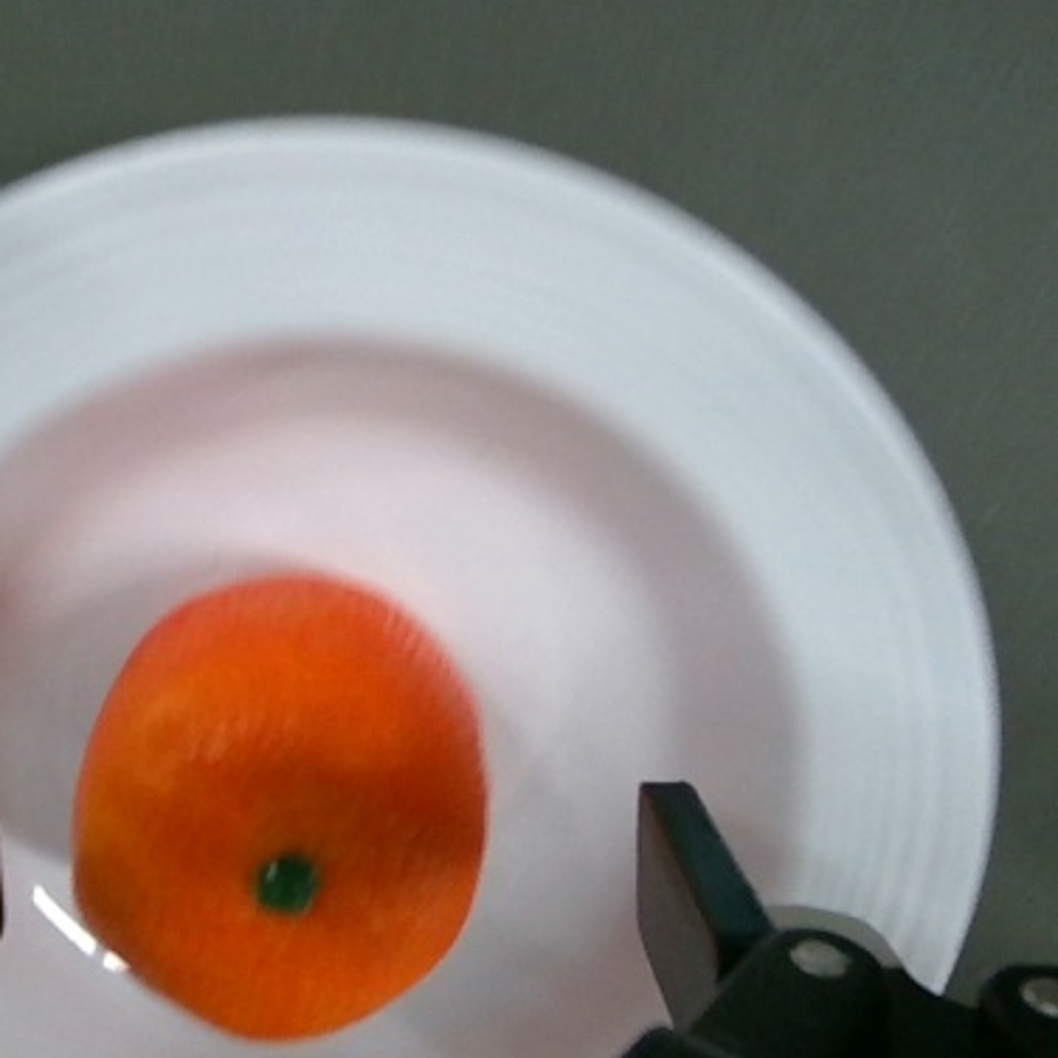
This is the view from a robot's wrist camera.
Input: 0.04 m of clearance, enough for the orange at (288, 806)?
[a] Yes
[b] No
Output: b
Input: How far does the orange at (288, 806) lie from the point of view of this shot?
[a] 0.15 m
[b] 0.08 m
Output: a
